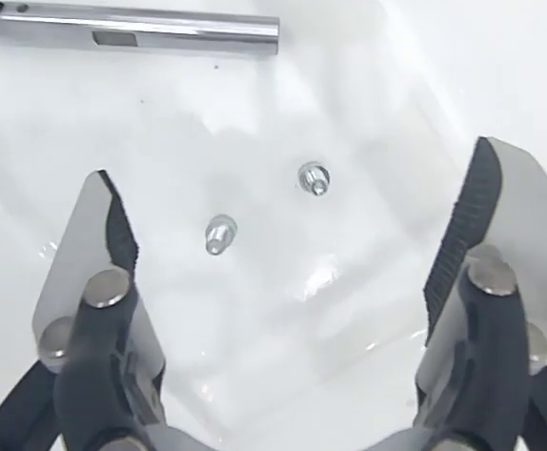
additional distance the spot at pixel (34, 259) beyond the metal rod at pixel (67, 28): 4 centimetres.
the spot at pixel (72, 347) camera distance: 8 centimetres.
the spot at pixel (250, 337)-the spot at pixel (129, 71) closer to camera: The spot at pixel (129, 71).
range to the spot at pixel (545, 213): 9 centimetres.
